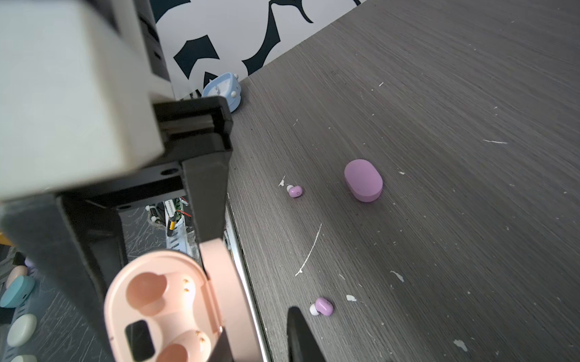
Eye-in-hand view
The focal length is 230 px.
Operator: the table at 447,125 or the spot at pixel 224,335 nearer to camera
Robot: the spot at pixel 224,335
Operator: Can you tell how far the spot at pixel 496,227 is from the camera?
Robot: 27.9 cm
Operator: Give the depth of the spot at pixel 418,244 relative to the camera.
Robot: 29.0 cm
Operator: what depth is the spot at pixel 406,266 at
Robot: 28.1 cm
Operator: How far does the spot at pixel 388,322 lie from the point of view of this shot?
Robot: 25.9 cm
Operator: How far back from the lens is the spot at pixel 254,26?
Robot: 56.9 cm
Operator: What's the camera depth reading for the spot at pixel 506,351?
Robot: 22.8 cm
